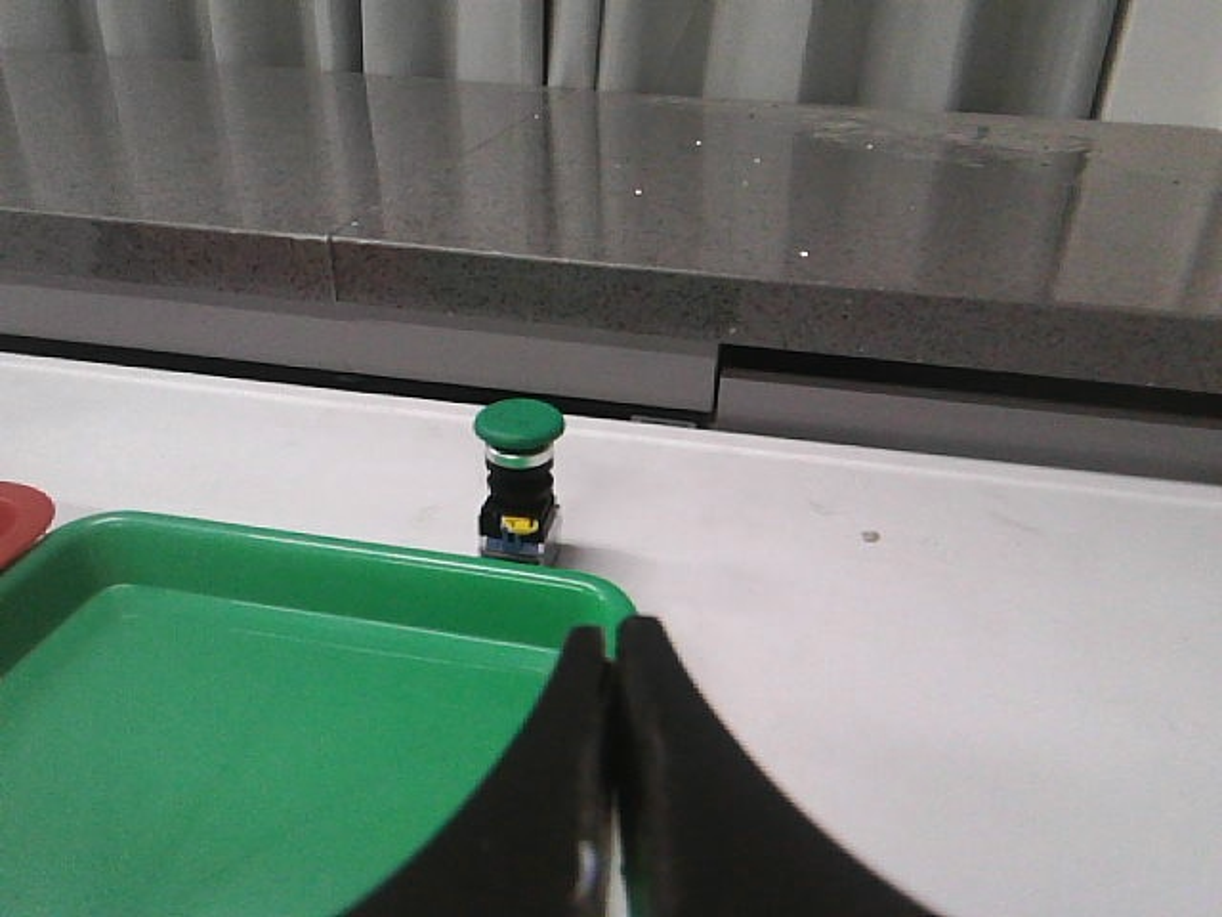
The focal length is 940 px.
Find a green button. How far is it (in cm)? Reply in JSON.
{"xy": [520, 425], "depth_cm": 39.2}
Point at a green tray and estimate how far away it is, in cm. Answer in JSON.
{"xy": [249, 715], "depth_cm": 34.5}
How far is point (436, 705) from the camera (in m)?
0.351
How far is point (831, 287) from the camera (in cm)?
49.4
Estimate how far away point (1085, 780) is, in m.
0.334
